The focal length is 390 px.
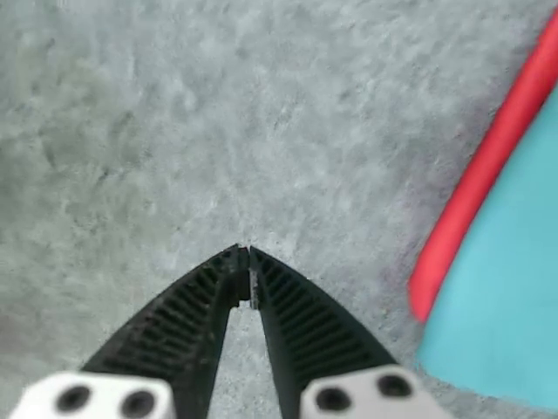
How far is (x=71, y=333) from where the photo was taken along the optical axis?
22.2 cm

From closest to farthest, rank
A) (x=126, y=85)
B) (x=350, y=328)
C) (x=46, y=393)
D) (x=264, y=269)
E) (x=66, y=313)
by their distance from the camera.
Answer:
(x=46, y=393) < (x=350, y=328) < (x=264, y=269) < (x=126, y=85) < (x=66, y=313)

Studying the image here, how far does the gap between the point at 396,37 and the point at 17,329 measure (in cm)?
24.5

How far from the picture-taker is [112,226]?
0.195 metres

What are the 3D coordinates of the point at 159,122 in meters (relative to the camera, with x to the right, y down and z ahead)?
(-0.051, -0.036, 0.175)

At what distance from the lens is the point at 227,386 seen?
0.760ft

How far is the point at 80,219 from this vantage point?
195 mm

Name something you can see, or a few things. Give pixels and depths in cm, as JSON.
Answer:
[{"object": "teal shirt", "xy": [506, 298], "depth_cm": 16.3}]

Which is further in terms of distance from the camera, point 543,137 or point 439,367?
point 439,367

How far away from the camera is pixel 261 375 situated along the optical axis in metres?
0.227

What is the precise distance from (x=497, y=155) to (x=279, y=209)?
0.095m

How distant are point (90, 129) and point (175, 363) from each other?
0.130 metres

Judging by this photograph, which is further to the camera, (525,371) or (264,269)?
(525,371)

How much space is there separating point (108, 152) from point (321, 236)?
0.107 meters

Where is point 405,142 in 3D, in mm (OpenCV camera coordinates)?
(58, -27, 175)

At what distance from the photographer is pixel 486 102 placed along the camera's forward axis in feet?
0.549

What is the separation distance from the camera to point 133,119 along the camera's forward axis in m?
0.175

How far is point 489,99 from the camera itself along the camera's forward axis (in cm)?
16.7
